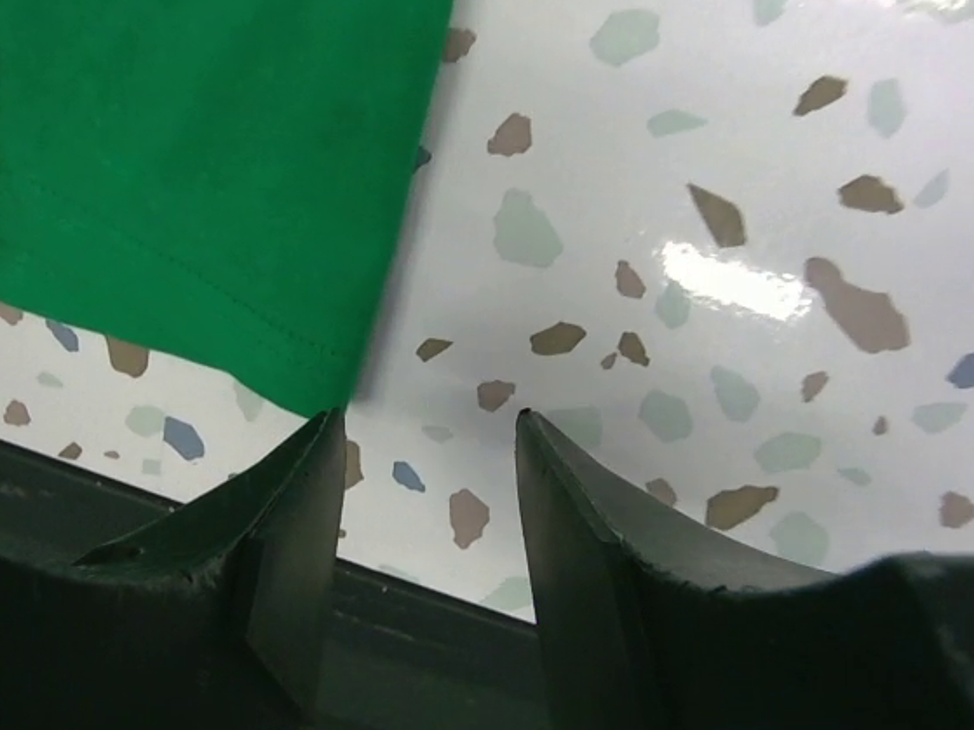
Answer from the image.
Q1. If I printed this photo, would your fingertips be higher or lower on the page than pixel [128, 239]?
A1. lower

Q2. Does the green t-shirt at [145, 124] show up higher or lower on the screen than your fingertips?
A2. higher

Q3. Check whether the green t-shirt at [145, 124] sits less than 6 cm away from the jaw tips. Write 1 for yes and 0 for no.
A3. 0

